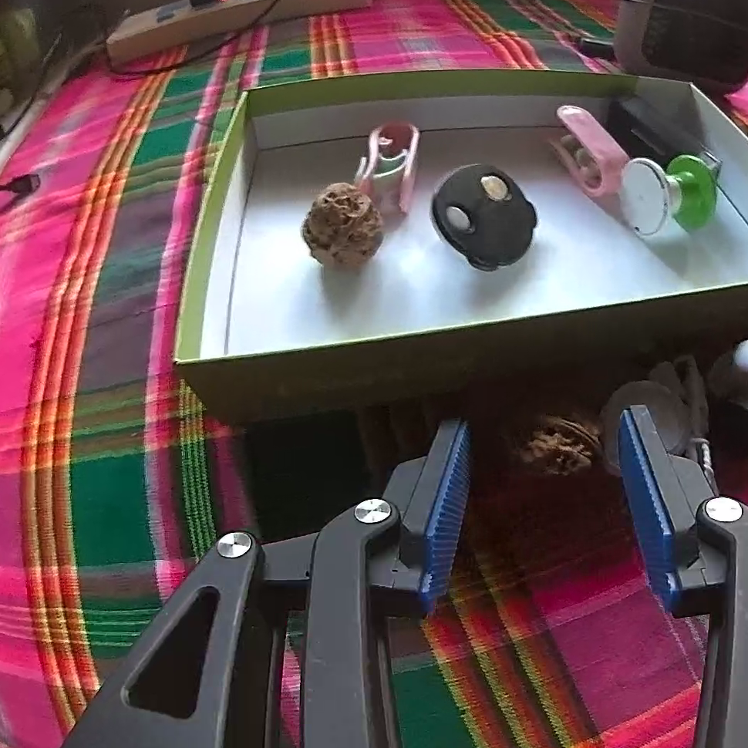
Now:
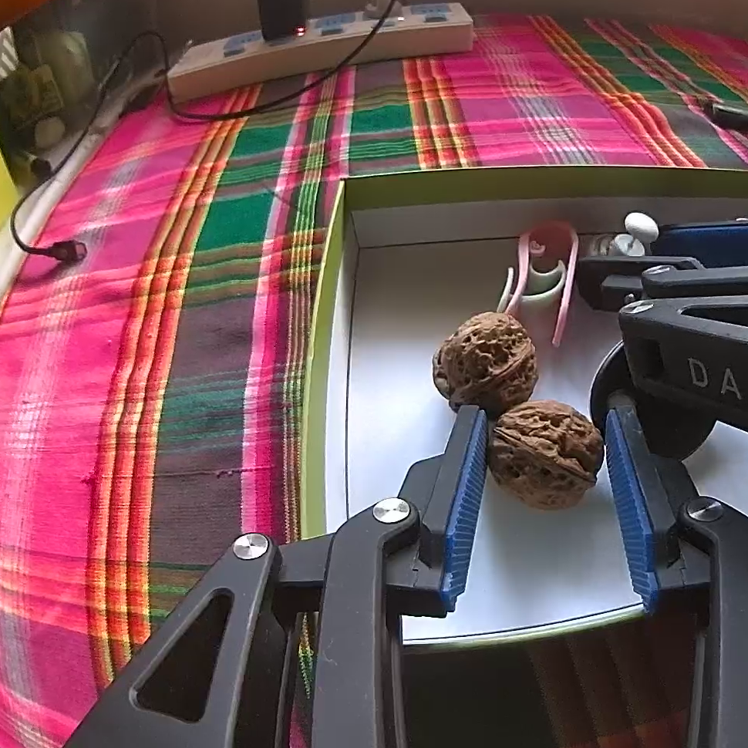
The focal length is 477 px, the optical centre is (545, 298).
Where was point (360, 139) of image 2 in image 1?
[267, 76]
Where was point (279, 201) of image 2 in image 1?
[199, 125]
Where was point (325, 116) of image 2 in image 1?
[241, 63]
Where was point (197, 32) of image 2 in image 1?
[132, 3]
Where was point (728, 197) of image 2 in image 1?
[566, 95]
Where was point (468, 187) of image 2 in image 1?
[346, 93]
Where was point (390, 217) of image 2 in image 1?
[281, 119]
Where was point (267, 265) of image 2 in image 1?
[188, 168]
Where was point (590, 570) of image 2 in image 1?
hidden
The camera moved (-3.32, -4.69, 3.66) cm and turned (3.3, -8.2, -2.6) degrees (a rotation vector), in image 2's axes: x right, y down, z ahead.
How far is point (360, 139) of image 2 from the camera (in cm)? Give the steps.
In image 1: (267, 76)
Lens distortion: too large to triangulate
Estimated depth: about 23.5 cm
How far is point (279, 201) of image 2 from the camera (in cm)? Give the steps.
In image 1: (199, 125)
Lens distortion: too large to triangulate
Estimated depth: about 19.7 cm
